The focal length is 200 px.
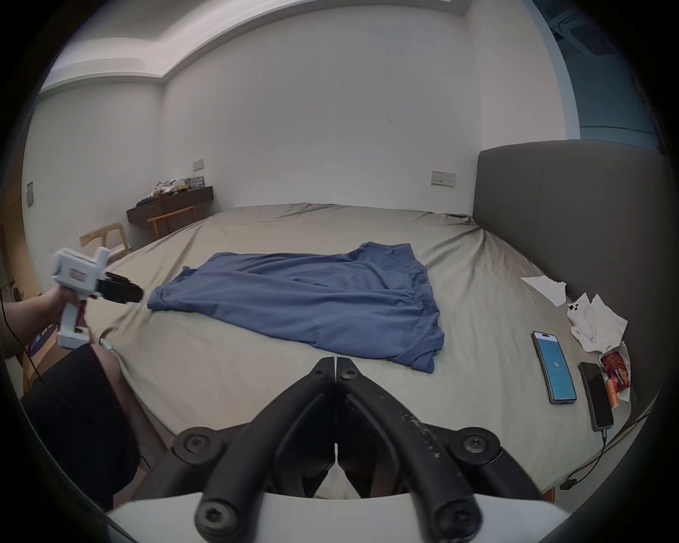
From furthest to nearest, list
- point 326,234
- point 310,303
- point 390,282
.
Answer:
point 326,234, point 390,282, point 310,303

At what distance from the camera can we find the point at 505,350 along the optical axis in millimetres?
253

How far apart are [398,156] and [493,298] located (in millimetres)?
1181

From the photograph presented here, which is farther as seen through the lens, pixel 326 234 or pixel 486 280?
pixel 326 234

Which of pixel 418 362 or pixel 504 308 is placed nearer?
pixel 418 362

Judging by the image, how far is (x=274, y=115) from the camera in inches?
46.91

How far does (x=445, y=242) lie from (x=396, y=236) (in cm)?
19.8

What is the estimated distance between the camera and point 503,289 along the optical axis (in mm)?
417

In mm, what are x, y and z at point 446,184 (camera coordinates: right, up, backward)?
(751, 615, -1203)

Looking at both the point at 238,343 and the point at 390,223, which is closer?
the point at 238,343

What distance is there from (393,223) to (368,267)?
528 mm

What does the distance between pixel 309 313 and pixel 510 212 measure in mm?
1046

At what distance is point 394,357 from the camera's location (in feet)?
0.889

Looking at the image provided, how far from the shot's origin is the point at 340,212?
118.7cm

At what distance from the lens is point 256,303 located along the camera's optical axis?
393mm

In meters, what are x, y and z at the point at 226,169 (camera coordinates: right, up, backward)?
(-1.012, 0.922, -1.471)

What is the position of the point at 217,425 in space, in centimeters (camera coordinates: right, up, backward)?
(-15.0, -18.8, -16.8)

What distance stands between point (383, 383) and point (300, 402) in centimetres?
21.2

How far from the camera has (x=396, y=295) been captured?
1.321ft

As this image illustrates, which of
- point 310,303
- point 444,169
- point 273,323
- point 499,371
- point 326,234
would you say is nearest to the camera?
point 499,371

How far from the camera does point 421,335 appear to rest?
0.302 m

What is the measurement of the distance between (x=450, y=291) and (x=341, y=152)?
4.092 feet

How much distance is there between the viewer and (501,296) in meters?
0.392
